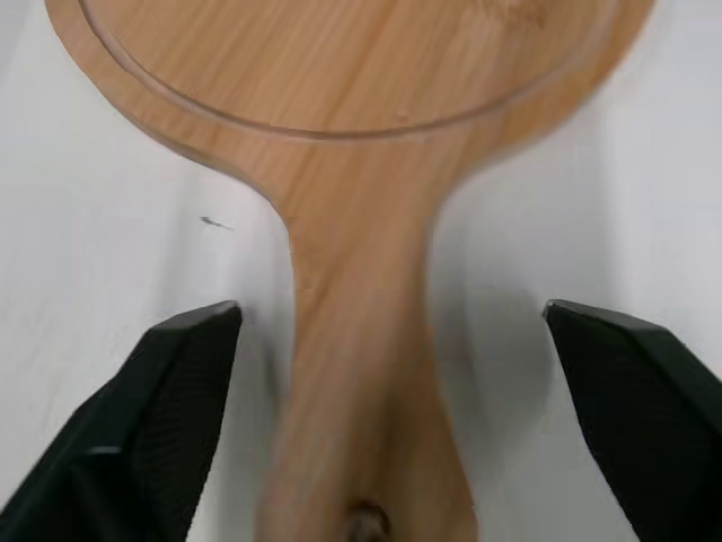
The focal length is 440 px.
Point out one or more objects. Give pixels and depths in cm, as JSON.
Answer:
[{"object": "handle", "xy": [361, 340], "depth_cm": 9.2}]

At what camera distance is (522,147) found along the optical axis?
113mm

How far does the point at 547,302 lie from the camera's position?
9.8cm

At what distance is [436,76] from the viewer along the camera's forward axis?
0.376 feet

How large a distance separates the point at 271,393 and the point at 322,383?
13mm

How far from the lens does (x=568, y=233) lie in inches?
4.50

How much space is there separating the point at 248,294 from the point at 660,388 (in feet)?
0.271

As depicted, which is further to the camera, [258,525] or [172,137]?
[172,137]

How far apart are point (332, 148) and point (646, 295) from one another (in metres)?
0.090

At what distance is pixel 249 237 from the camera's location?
10.9cm

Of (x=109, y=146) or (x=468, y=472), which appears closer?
(x=468, y=472)

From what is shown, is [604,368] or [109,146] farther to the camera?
[109,146]

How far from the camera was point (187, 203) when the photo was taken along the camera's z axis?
0.389 feet

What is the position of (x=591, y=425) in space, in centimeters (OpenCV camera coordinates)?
(4.4, 2.9, 8.4)

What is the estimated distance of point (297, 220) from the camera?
0.341ft

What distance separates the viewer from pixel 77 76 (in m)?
0.135

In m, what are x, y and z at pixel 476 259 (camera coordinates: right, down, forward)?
(0.027, -0.003, 0.105)

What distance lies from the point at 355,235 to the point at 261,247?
0.95 inches
